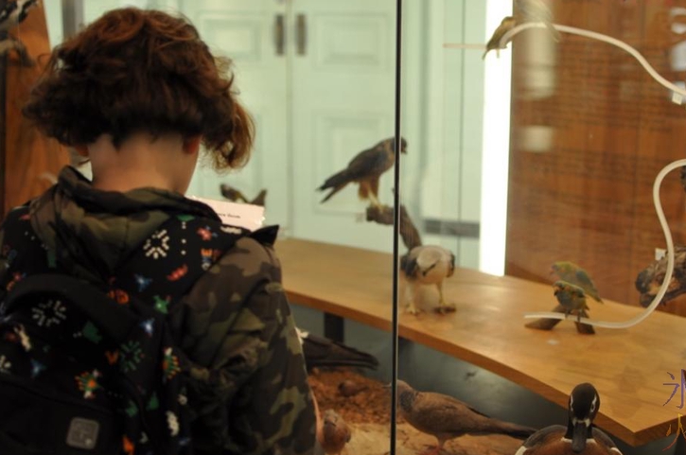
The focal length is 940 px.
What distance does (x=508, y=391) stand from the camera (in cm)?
157

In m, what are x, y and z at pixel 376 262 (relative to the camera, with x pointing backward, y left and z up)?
(-2.08, -0.07, -0.08)

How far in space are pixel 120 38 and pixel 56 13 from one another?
136cm

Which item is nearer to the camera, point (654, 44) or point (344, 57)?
point (654, 44)

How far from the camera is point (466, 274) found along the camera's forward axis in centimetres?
174

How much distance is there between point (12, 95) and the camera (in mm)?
2066

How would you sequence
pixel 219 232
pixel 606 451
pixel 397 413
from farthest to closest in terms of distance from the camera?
pixel 397 413 > pixel 606 451 > pixel 219 232

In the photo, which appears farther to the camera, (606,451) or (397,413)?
(397,413)

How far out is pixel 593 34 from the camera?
5.04 ft

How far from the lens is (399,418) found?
67.0 inches

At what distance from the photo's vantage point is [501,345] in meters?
1.61

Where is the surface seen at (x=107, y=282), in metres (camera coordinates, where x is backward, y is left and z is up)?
(-0.89, 0.22, -0.05)

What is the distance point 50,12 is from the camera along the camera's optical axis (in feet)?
7.03

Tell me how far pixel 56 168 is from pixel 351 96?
2.29 ft

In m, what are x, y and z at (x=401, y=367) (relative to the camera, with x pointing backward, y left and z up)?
(-1.71, -0.11, -0.25)

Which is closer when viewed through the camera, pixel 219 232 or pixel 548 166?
pixel 219 232

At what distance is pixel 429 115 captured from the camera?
1780mm

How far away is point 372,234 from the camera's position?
210cm

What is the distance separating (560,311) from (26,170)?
1.23 metres

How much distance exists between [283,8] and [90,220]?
1.35 meters

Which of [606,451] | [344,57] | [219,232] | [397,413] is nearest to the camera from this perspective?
[219,232]

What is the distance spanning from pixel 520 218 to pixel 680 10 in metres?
0.43

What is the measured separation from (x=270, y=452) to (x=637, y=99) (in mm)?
915
